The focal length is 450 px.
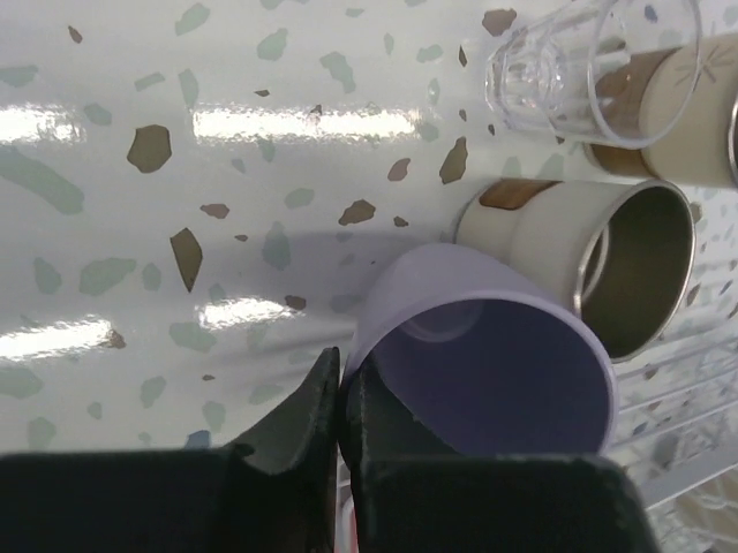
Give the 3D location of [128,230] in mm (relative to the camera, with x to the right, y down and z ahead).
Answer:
(-97, -19, 175)

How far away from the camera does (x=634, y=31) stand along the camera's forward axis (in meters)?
0.247

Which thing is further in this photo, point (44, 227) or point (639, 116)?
point (639, 116)

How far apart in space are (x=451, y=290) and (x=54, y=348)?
6.33 inches

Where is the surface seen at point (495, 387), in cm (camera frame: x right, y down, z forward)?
(4.5, 4.1, 17.1)

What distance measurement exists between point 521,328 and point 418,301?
70 mm

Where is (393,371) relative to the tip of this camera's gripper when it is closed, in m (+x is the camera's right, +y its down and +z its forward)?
(0.015, 0.014, 0.039)

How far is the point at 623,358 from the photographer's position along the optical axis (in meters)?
0.195

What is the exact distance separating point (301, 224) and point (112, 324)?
0.089 metres

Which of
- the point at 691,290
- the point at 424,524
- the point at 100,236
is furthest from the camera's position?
the point at 691,290

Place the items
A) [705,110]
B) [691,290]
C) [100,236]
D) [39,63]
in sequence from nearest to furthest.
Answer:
1. [39,63]
2. [100,236]
3. [705,110]
4. [691,290]

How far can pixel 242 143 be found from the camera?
18.4 cm

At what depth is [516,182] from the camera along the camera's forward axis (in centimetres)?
22.5

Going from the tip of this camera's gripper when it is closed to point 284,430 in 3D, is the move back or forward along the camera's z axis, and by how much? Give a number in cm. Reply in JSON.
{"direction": "back", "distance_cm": 6.6}

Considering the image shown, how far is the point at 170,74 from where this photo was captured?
0.547 ft

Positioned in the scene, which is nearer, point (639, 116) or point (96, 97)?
point (96, 97)

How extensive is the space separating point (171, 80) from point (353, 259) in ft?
0.351

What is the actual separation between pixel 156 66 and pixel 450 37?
12.9 cm

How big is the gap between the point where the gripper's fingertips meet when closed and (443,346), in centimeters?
7.1

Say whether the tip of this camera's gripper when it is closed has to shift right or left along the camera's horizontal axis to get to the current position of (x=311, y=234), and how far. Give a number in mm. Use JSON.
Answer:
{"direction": "left", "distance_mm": 22}

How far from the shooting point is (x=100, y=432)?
192mm

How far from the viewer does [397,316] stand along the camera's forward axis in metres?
0.110

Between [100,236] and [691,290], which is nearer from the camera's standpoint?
[100,236]

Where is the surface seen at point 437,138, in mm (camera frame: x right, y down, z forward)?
(30, -70, 222)

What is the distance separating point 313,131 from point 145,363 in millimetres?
123

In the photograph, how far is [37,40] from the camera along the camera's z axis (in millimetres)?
149

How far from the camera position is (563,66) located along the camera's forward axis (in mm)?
204
